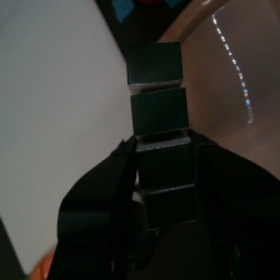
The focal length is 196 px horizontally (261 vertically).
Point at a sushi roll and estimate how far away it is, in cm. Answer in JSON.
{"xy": [159, 110], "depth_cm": 11.9}
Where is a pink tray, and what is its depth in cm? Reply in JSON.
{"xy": [249, 60], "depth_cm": 20.7}
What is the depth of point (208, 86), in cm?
21.9
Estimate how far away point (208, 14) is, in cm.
21.4
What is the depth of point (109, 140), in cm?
25.3
